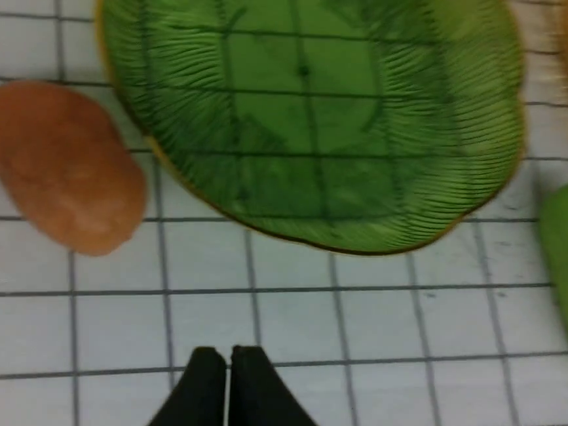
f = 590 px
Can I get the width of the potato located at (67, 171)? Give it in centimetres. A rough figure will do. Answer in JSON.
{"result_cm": 6}

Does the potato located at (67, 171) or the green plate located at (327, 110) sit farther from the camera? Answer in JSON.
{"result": "green plate"}

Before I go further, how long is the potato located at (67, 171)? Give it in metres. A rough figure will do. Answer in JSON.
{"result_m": 0.09}

